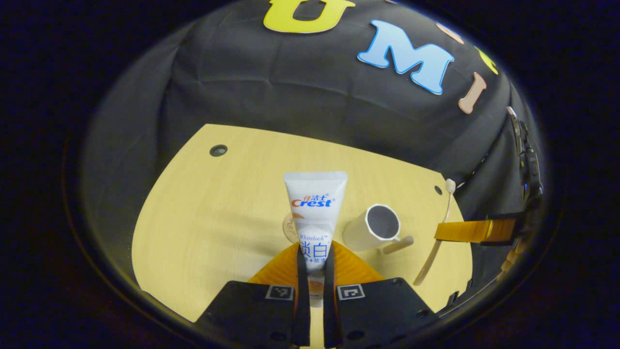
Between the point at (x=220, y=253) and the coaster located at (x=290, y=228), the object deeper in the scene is the coaster located at (x=290, y=228).
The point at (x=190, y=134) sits 64.2 cm from the camera.
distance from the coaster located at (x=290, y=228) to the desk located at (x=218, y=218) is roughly 17.4 cm
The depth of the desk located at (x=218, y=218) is 29.7 cm.
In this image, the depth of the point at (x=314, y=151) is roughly 54.7 cm.
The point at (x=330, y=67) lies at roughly 47.7 cm from the camera.
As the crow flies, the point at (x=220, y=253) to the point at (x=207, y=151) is 35.7 cm.
